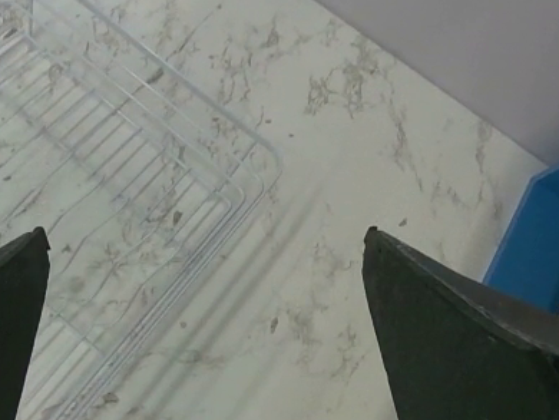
Q1. Report the depth value at point (310, 354).
A1. 50.7 centimeters.

Q2. Between point (221, 290) and point (380, 111), how far is it?
A2. 27.1 centimeters.

Q3. Checking: how far is point (221, 290) from my camera right now?
A3. 50.0 centimeters.

Q4. Is it the case that point (380, 111) is closer to the camera than point (75, 334)? (yes/no)
A4. No.

Q5. Is point (268, 267) in excess of 29 centimeters from the lens? (yes/no)
A5. Yes.

Q6. How far away from the viewer does point (171, 96) sit?
A6. 55.0 centimeters.

